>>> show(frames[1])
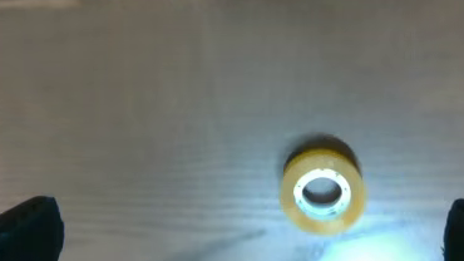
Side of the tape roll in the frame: right.
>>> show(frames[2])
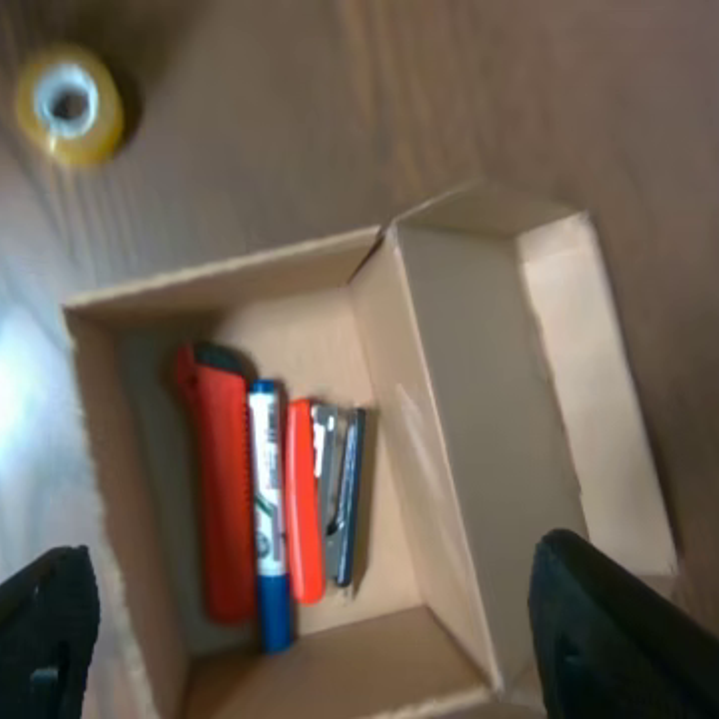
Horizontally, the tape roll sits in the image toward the left.
